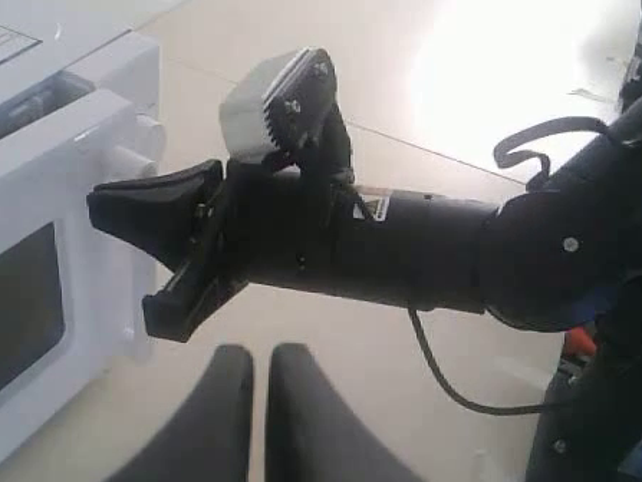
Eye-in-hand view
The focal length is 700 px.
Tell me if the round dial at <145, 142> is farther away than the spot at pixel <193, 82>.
no
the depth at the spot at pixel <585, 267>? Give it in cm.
32.7 cm from the camera.
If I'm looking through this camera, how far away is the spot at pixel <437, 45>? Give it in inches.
Roughly 45.4 in from the viewpoint.
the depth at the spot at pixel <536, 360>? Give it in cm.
Depth: 66.6 cm.
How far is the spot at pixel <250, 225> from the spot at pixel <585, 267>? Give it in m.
Around 0.161 m, point to point.
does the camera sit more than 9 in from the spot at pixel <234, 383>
no
